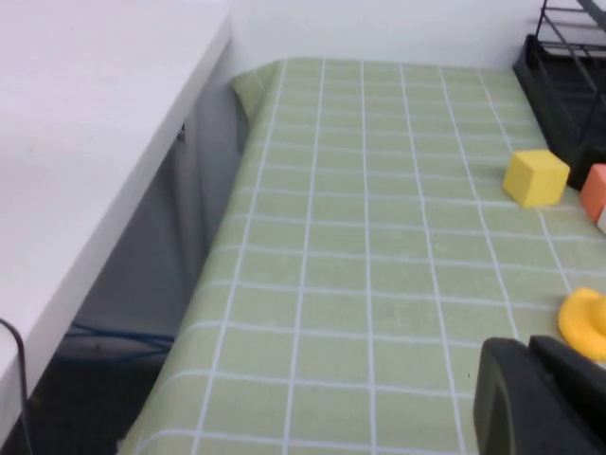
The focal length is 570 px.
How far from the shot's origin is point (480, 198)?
500mm

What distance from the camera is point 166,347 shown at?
3.577ft

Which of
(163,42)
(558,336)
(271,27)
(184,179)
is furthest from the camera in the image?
(184,179)

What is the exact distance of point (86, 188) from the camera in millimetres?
427

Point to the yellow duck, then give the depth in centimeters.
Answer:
(585, 321), 35.9 centimeters

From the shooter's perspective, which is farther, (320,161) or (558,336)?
(320,161)

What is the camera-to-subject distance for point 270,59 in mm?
774

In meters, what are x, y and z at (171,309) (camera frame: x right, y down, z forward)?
(-0.228, 0.132, 1.026)

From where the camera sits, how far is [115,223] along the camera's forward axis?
0.42 metres

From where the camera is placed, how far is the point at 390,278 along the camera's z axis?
416 millimetres

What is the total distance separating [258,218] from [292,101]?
220 mm

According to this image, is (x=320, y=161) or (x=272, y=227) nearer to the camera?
(x=272, y=227)

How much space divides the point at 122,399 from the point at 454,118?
2.840ft

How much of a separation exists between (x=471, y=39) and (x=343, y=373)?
20.94 inches

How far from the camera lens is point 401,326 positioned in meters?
0.38

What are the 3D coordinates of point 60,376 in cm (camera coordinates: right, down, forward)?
(-48.9, 28.8, 118.0)

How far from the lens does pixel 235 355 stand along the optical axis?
356 mm

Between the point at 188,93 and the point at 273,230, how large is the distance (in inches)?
8.64
